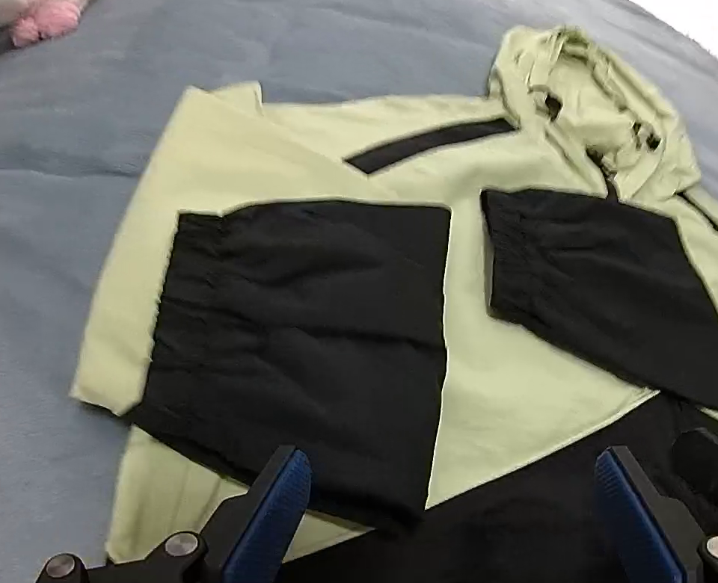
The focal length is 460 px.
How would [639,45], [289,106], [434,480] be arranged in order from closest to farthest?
[434,480] < [289,106] < [639,45]

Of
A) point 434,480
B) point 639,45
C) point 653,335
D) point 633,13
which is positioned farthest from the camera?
point 633,13

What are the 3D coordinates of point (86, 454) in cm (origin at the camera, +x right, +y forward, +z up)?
(-13.0, 17.8, -6.9)

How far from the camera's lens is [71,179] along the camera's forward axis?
28.4 centimetres

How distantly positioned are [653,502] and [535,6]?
0.80 m

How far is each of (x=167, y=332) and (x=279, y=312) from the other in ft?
0.16

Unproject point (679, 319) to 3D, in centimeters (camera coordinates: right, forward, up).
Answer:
(22.8, 27.3, -1.6)

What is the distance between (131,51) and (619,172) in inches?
20.25

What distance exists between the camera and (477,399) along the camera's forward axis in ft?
0.70

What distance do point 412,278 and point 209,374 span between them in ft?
0.37

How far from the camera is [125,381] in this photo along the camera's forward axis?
185 millimetres

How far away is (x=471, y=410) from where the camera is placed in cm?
21.0

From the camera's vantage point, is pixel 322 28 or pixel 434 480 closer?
pixel 434 480

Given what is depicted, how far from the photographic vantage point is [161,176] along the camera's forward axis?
263 mm

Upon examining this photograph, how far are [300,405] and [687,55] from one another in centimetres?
109.5

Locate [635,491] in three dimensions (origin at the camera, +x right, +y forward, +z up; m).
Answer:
(0.057, 0.077, -0.042)

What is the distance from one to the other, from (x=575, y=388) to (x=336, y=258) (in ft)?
0.47

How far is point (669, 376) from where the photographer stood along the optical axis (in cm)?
23.7

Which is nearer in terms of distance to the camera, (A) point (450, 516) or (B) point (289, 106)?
(A) point (450, 516)

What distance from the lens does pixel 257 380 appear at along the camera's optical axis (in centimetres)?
16.7

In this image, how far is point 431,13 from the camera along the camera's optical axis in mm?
527

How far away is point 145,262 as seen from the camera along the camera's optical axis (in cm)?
21.6

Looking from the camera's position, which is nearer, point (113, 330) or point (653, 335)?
point (113, 330)
